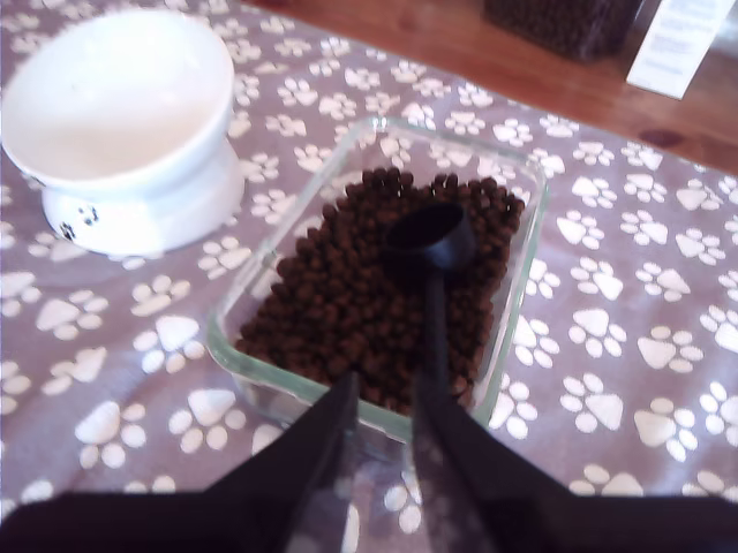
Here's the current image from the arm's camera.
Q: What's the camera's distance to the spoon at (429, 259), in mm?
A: 245
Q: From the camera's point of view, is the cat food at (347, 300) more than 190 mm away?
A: Yes
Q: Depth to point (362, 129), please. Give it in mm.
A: 302
